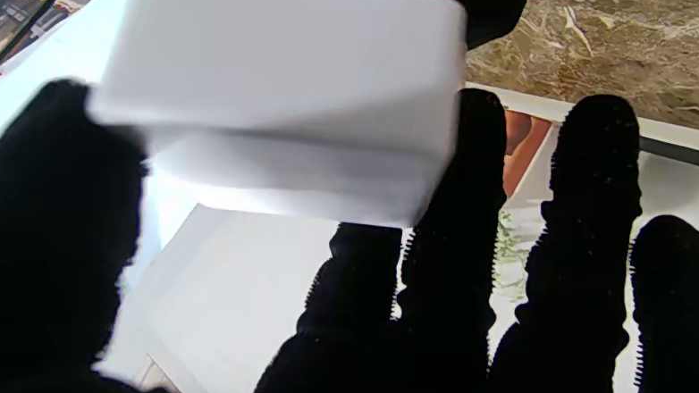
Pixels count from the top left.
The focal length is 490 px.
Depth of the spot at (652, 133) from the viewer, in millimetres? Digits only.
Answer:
528
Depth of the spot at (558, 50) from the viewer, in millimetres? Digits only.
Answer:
489
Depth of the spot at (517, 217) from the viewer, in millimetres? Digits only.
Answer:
660
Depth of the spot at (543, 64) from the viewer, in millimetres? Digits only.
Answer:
530
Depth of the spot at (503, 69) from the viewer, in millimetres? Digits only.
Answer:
590
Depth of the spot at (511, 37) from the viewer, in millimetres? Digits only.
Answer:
519
